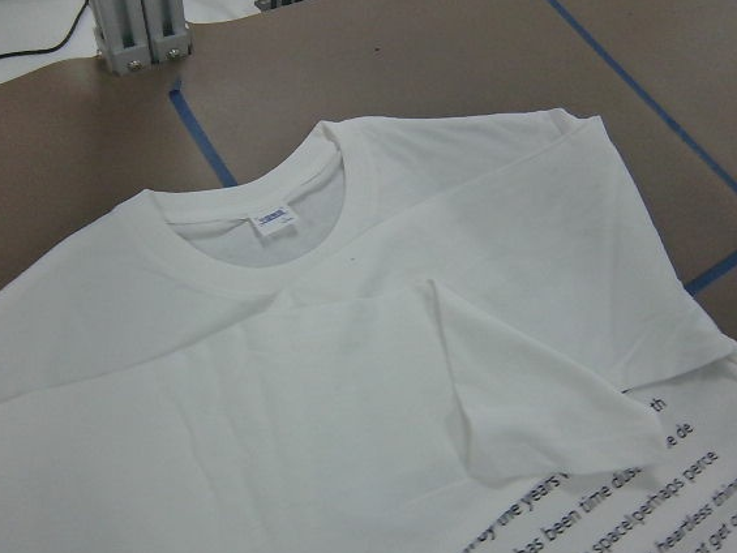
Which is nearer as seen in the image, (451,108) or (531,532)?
(531,532)

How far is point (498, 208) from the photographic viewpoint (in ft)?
1.593

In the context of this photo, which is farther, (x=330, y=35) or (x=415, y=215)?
(x=330, y=35)

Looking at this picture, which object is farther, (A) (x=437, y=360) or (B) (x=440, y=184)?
(B) (x=440, y=184)

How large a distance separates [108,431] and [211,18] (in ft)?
1.634

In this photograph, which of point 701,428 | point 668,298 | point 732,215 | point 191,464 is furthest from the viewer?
point 732,215

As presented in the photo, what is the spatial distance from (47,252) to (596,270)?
39.6 centimetres

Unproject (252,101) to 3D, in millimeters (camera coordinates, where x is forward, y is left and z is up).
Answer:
(496, 94, 142)

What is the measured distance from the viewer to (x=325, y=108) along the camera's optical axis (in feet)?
1.661

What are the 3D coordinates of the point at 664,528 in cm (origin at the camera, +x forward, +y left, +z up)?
(37.9, -18.7, -15.9)

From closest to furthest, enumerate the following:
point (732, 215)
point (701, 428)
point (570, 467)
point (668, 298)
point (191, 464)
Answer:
point (191, 464)
point (570, 467)
point (701, 428)
point (668, 298)
point (732, 215)

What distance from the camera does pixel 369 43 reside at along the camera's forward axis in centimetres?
55.2

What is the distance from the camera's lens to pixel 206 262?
419 mm

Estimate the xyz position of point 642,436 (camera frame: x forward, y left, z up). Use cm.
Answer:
(41.0, -18.6, -10.8)

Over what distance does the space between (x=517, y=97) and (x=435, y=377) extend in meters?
0.288

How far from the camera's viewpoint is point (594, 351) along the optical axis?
1.430 ft

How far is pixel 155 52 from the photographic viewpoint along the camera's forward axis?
1.581ft

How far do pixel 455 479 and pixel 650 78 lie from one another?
1.467ft

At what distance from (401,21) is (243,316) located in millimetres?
335

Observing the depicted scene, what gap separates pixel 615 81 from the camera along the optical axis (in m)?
0.586

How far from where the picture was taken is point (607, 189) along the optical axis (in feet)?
1.638

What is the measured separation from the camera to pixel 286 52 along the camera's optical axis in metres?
0.528

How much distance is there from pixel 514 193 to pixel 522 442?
8.08 inches
